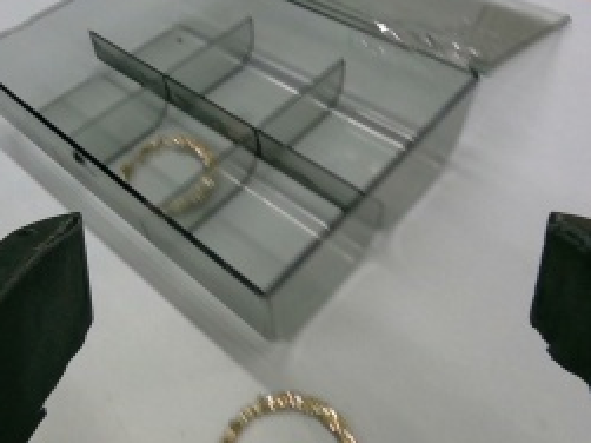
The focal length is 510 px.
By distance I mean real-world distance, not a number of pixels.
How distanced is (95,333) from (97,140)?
0.304 ft

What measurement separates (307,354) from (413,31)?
0.605 feet

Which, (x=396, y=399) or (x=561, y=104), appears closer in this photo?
(x=396, y=399)

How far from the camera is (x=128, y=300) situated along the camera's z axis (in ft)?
0.620

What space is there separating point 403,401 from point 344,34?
15.1cm

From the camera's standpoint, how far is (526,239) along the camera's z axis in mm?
204

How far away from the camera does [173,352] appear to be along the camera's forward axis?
177mm

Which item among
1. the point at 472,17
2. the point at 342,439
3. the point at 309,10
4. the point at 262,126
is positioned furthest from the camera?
the point at 472,17

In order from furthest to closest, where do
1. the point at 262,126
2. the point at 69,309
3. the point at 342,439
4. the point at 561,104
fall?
1. the point at 561,104
2. the point at 262,126
3. the point at 342,439
4. the point at 69,309

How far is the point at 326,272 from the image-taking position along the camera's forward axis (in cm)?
17.4

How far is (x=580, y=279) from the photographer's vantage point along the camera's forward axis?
8.5 cm

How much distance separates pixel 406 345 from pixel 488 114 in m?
0.127

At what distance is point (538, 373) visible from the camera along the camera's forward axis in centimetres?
17.3

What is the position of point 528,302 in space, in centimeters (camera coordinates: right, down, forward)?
(8.2, 2.9, 18.8)

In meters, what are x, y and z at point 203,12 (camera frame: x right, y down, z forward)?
(-0.051, -0.116, 0.277)

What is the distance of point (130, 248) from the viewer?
0.666 ft

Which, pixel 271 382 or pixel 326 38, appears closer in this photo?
pixel 271 382

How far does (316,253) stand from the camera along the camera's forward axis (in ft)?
0.491

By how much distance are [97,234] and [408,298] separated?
0.126 metres

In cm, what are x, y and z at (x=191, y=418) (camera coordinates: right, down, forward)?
(-3.3, 6.3, 16.4)

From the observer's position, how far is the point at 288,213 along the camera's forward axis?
21.1 cm

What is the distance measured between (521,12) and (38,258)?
0.297m

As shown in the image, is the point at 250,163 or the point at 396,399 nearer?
the point at 396,399
